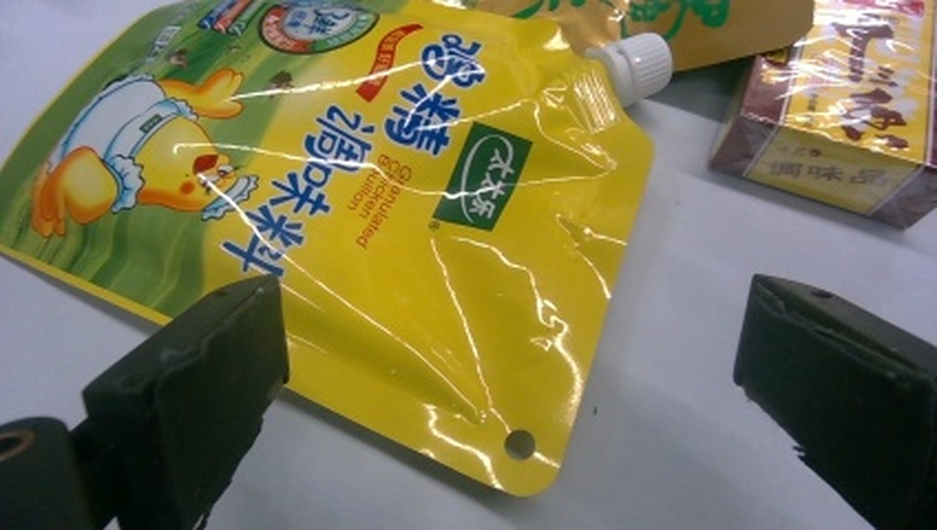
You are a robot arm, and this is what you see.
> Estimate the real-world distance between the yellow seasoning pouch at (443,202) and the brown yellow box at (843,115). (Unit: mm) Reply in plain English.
Looks like 118 mm.
